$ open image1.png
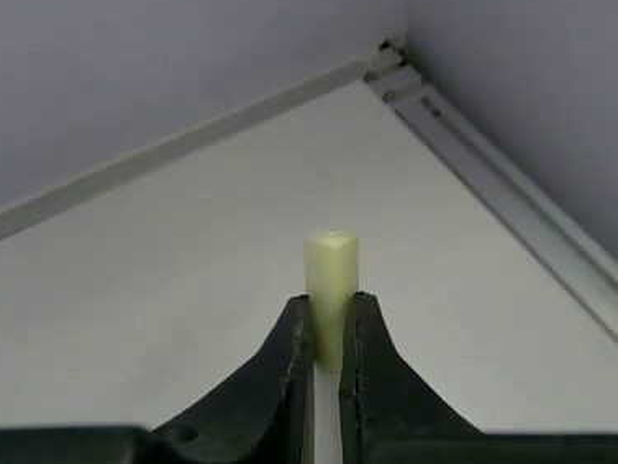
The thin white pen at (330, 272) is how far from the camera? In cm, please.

14.6 centimeters

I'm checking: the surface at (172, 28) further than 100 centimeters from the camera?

no

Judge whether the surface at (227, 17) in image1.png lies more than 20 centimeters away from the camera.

yes

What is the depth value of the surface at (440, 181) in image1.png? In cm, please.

46.6 centimeters

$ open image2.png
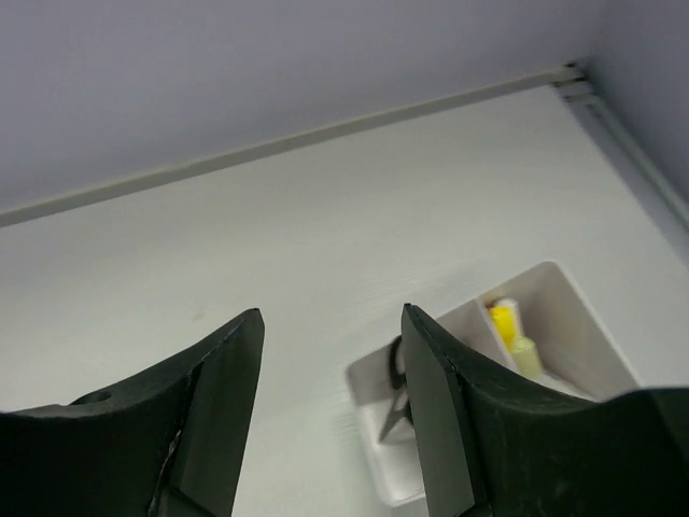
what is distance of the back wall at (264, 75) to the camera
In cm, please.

48.9 centimeters

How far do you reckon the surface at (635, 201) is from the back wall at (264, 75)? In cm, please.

42.2 centimeters

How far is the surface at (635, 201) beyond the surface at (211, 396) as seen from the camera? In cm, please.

33.6 centimeters

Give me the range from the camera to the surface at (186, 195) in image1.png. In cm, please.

48.2 centimeters

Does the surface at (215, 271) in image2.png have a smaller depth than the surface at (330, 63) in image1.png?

yes

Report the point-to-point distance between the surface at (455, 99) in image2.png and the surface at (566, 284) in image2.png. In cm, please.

37.4 centimeters

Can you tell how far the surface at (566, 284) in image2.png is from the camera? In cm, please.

25.2 centimeters

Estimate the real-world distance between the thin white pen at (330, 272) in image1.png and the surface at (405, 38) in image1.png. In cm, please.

48.3 centimeters

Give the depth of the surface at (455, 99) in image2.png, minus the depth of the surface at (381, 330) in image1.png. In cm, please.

43.0 centimeters

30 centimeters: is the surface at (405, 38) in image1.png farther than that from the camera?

yes

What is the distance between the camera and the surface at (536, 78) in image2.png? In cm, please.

55.3 centimeters

